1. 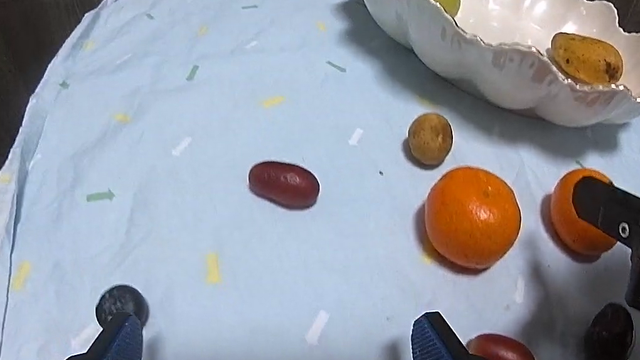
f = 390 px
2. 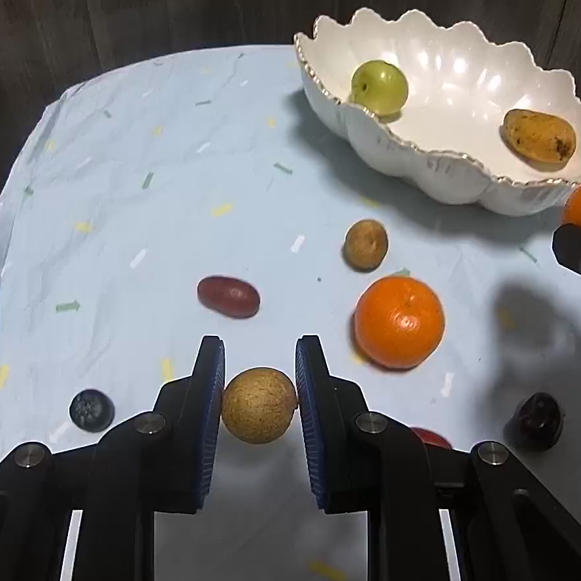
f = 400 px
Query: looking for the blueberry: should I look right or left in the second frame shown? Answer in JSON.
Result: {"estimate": "left"}
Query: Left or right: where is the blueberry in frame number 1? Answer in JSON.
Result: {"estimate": "left"}
